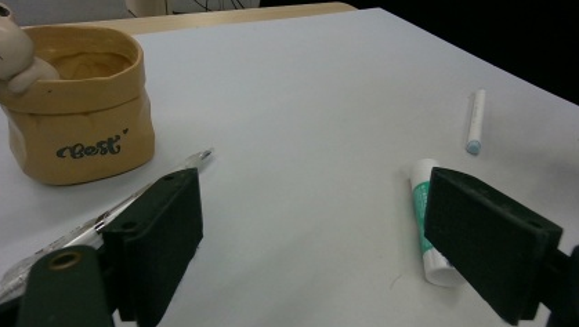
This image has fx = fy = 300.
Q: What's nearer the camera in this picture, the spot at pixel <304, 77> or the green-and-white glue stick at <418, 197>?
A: green-and-white glue stick at <418, 197>
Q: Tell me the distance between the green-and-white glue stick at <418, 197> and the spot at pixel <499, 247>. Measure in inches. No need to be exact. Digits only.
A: 6
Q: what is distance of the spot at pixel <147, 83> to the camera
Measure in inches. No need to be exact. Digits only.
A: 11
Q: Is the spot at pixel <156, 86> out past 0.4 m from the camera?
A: no
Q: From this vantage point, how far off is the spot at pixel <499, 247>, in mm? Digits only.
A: 69
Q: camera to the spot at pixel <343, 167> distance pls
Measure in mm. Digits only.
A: 255
